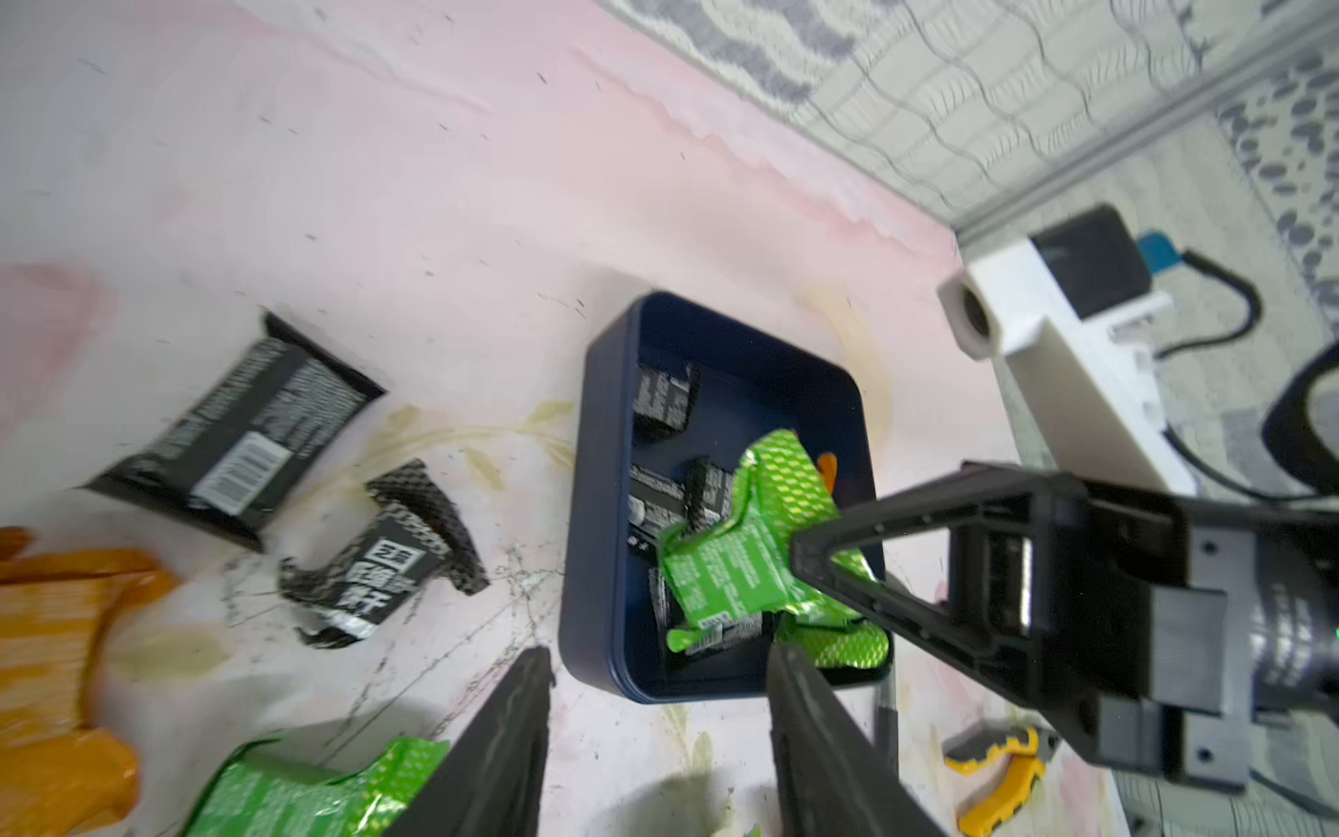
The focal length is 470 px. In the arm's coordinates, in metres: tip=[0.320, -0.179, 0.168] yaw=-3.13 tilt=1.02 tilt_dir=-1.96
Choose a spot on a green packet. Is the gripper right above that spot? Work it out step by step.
Green packet: at (267, 794)
Going straight down, the gripper lands at: (482, 654)
Gap right in the picture ~ -0.065 m
Gap up in the picture ~ -0.036 m
Picture right, in the arm's axes = (cos(yaw), sin(yaw)) = (cos(-3.13), sin(-3.13)) = (-1.000, -0.012)
Picture up, in the arm's axes = (-sin(yaw), cos(yaw)) = (0.012, -1.000)
Move = gap right * picture right + gap up * picture up = -0.065 * (-1.000, -0.012) + (-0.036) * (0.012, -1.000) = (0.065, 0.037) m
Goal = tip + move = (0.320, -0.179) + (0.065, 0.037) = (0.385, -0.142) m
Distance to move = sqrt(0.065**2 + 0.037**2) = 0.075 m
Lined up (within 0.02 m)? 0.075 >= 0.02, so no
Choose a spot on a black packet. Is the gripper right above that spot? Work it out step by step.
Black packet: at (220, 469)
Going straight down, the gripper lands at: (482, 654)
Gap right in the picture ~ -0.105 m
Gap up in the picture ~ 0.058 m
Picture right, in the arm's axes = (cos(yaw), sin(yaw)) = (cos(-3.13), sin(-3.13)) = (-1.000, -0.012)
Picture up, in the arm's axes = (-sin(yaw), cos(yaw)) = (0.012, -1.000)
Move = gap right * picture right + gap up * picture up = -0.105 * (-1.000, -0.012) + 0.058 * (0.012, -1.000) = (0.106, -0.057) m
Goal = tip + move = (0.320, -0.179) + (0.106, -0.057) = (0.426, -0.236) m
Distance to move = sqrt(0.106**2 + (-0.057)**2) = 0.120 m
Lined up (within 0.02 m)? 0.120 >= 0.02, so no
